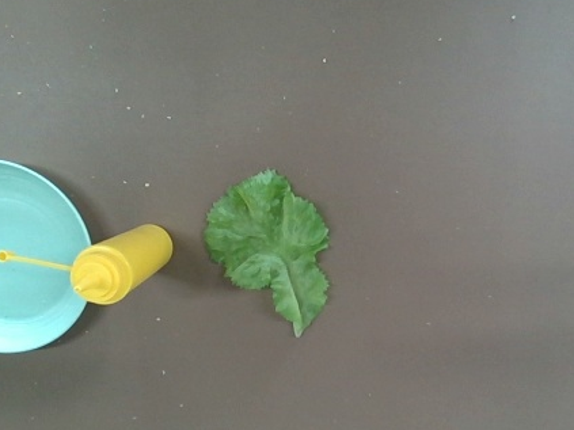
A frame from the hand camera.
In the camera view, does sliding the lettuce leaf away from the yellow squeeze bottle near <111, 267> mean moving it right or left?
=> Right
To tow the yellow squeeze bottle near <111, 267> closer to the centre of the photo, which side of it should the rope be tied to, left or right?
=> Right
